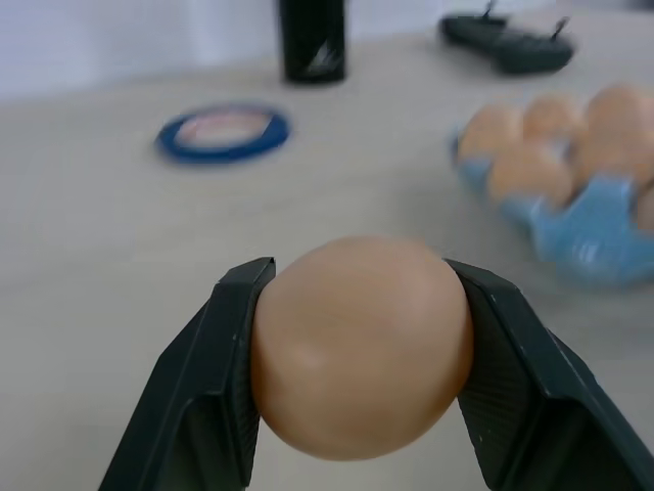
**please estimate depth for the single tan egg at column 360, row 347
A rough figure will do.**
7 cm.

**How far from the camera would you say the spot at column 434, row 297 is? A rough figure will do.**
7 cm.

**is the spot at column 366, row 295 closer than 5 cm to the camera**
Nope.

